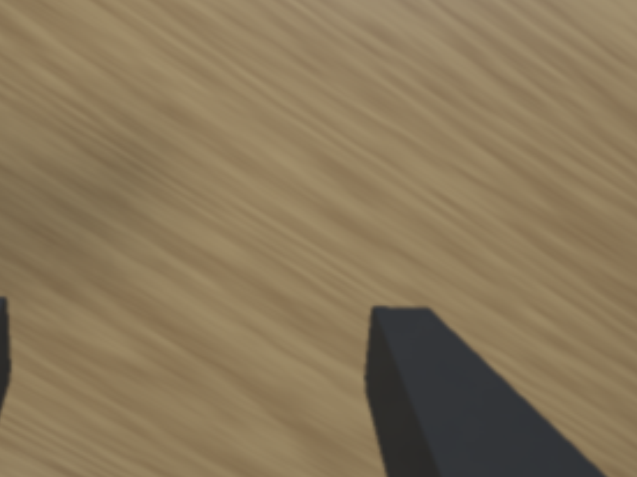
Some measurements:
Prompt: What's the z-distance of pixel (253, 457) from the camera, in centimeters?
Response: around 29.6 cm

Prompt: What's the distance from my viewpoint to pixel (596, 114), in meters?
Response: around 0.265 m

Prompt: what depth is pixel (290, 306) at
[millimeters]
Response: around 277 mm

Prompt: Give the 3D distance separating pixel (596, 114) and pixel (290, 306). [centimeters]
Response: around 9.8 cm

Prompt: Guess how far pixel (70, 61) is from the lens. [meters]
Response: around 0.239 m

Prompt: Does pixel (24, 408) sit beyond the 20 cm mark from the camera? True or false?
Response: true

